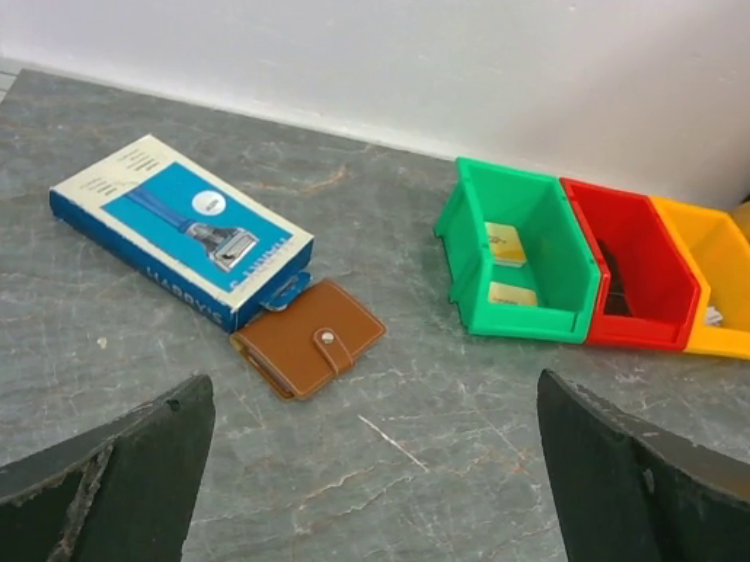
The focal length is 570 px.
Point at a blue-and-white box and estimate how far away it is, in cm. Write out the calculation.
Position in the image: (222, 252)
Endpoints: (93, 165), (292, 298)
Apparent size = √((292 − 93)² + (298 − 165)²) = 239 px
Actual size ≈ 20.8 cm
Depth = focal length × actual size ÷ apparent size = 570 × 20.8 ÷ 239 = 49.6 cm
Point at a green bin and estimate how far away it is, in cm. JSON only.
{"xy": [526, 201], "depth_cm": 61.6}
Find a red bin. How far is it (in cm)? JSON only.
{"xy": [650, 289], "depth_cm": 61.0}
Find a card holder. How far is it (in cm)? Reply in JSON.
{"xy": [303, 344], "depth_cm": 45.8}
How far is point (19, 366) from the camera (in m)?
0.39
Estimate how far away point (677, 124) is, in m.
0.74
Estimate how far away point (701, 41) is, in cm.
65.1
